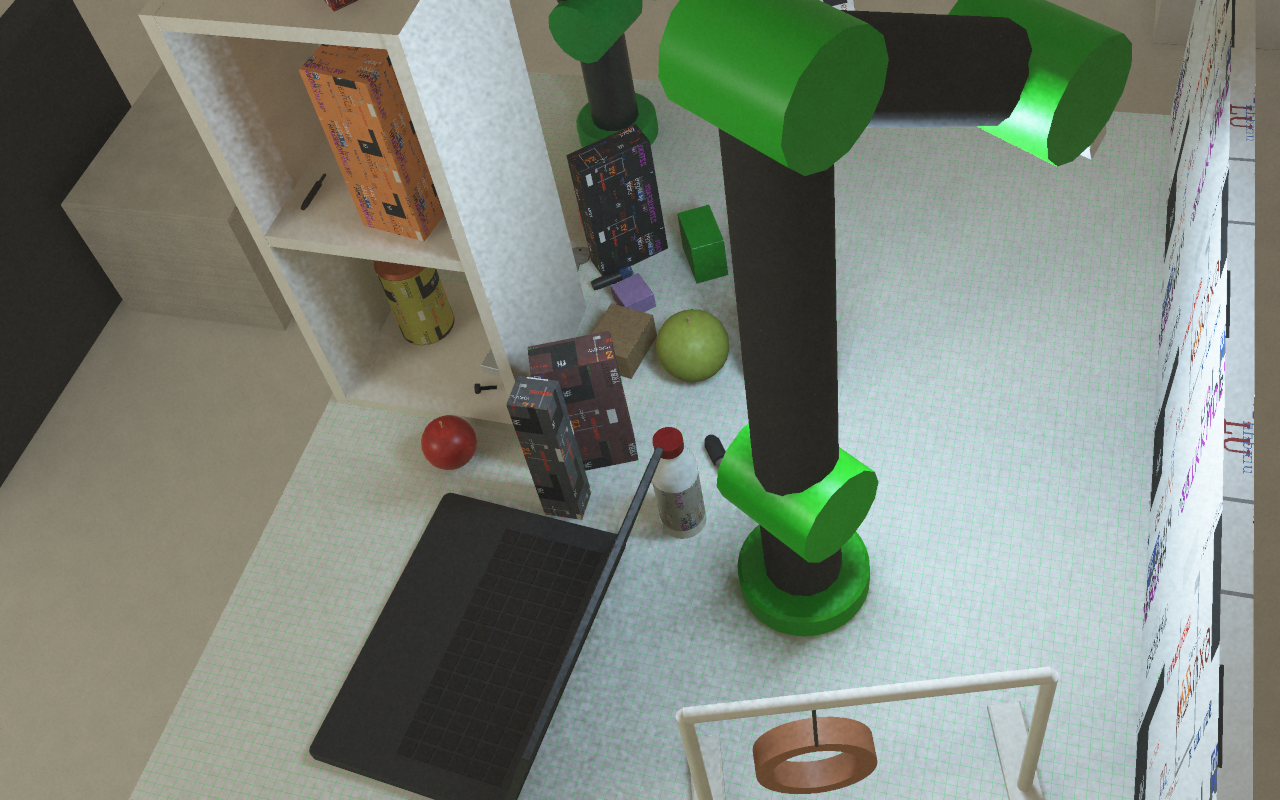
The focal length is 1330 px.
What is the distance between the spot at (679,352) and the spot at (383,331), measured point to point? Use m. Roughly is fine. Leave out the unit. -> 0.4
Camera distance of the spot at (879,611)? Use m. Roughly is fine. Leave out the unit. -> 1.3
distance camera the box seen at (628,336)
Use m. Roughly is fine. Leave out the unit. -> 1.5
